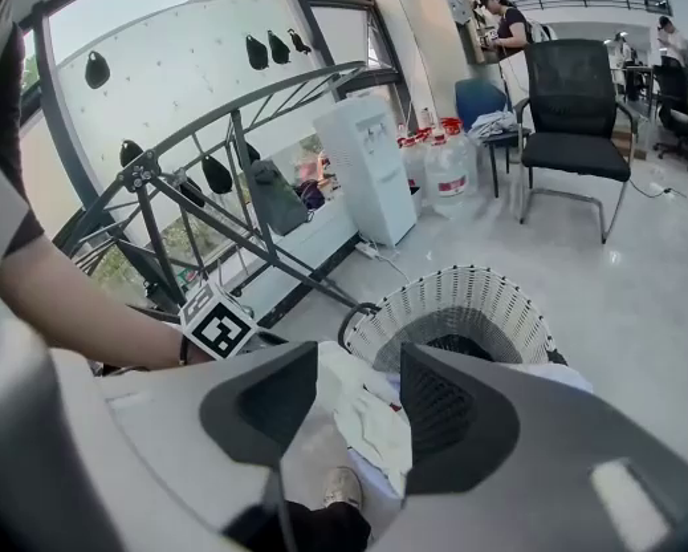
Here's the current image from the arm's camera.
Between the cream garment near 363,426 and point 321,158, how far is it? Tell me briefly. About 1.369 metres, straight-line.
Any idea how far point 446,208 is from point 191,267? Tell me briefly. About 1.429 metres.
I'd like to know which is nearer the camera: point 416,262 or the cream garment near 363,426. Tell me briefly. The cream garment near 363,426 is nearer.
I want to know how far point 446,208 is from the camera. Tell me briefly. It's 1.170 metres away.
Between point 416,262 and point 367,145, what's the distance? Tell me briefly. It comes to 0.660 metres.
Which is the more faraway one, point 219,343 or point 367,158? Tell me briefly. Point 367,158 is deeper.
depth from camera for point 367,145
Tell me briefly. It's 0.833 metres away.
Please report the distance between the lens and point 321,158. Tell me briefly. Maybe 1.189 metres.
